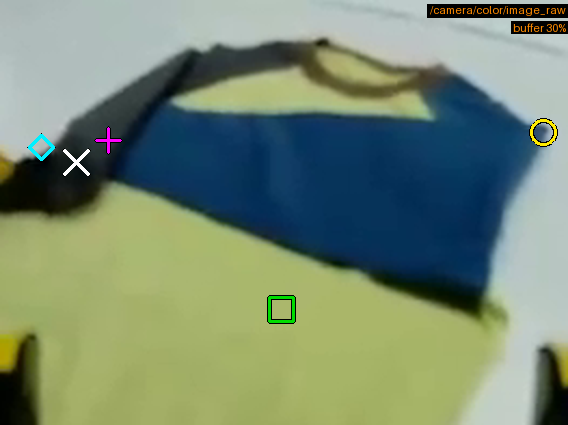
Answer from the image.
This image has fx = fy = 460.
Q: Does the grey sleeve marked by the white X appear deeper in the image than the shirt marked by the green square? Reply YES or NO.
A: YES
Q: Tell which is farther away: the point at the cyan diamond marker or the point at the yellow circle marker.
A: the point at the cyan diamond marker
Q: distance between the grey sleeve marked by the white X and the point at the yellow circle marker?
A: 0.359 m
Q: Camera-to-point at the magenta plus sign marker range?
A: 0.352 m
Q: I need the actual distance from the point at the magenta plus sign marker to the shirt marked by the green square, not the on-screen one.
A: 0.212 m
